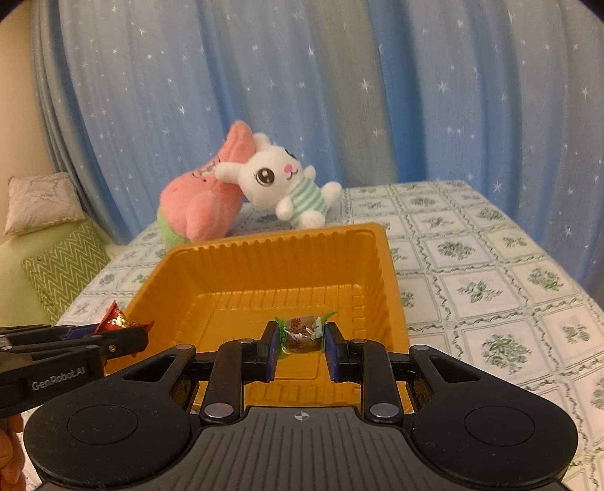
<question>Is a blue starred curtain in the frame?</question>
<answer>Yes.</answer>
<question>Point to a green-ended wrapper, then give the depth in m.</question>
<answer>301,334, 0.13 m</answer>
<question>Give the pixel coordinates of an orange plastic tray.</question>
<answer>287,236</answer>
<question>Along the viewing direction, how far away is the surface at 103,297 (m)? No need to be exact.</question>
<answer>Approximately 0.40 m.</answer>
